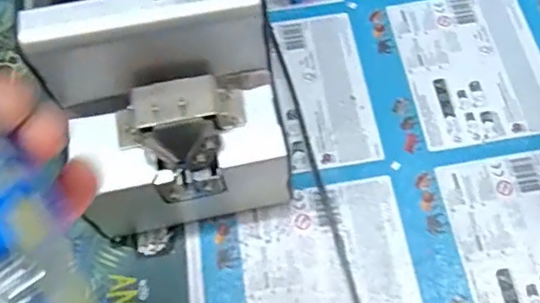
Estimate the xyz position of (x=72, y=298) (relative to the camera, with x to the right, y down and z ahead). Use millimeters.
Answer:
(-121, 90, 366)

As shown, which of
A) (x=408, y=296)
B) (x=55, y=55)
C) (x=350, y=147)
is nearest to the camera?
(x=55, y=55)

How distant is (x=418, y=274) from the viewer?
1.207 ft

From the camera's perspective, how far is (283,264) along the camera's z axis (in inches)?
14.85

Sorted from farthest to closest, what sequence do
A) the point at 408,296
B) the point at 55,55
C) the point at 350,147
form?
the point at 350,147 > the point at 408,296 > the point at 55,55

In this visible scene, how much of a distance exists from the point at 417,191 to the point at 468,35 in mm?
141

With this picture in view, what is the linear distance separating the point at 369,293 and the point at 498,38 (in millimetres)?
227

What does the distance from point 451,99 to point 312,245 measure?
0.496ft

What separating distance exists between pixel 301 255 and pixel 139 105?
0.480 ft

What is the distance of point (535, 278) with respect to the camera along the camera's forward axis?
14.17 inches

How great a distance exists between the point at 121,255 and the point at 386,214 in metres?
0.178

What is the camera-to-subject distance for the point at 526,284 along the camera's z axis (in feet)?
1.178

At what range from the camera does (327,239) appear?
1.248ft

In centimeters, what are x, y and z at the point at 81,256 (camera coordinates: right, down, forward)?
(-12.2, 6.7, 38.4)

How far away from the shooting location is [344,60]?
17.25 inches

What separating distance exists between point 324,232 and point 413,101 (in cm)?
12.1

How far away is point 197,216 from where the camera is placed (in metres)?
0.390

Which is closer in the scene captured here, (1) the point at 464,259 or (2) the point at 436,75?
(1) the point at 464,259

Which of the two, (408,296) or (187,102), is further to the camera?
(408,296)

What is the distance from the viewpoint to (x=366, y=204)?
0.389 meters

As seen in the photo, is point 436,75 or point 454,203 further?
point 436,75

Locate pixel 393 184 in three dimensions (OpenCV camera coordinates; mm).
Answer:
(86, 23, 394)

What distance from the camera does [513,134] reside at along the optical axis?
40.3 centimetres
